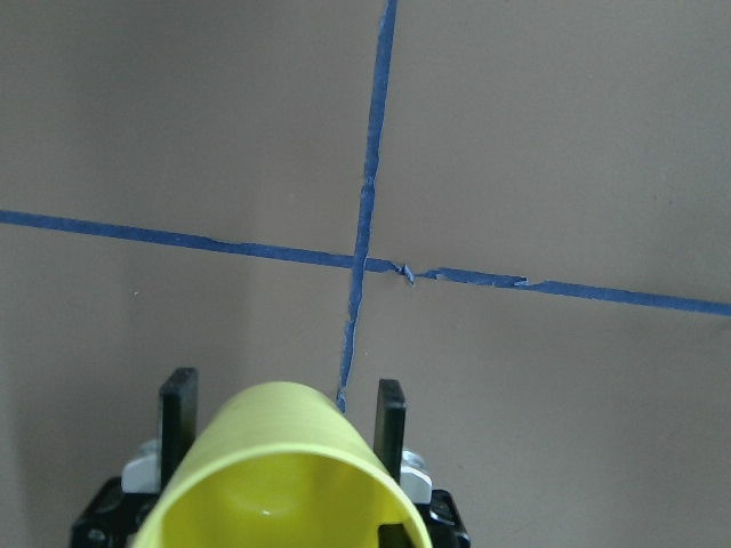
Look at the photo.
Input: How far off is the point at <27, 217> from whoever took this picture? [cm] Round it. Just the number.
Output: 39
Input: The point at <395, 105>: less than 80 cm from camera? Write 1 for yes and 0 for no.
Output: 1
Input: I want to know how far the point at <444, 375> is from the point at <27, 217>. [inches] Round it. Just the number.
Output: 13
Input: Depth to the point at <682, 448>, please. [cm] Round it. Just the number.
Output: 43
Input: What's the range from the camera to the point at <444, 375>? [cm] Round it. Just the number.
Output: 42
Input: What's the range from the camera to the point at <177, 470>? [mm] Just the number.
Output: 142
